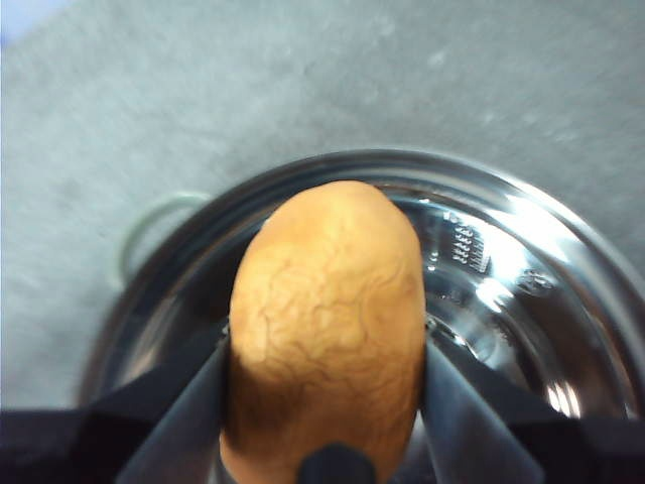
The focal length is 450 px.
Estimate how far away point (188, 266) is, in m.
0.225
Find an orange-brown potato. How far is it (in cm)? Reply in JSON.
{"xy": [328, 303], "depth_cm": 9.6}
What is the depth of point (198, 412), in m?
0.097
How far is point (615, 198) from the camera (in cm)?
32.4
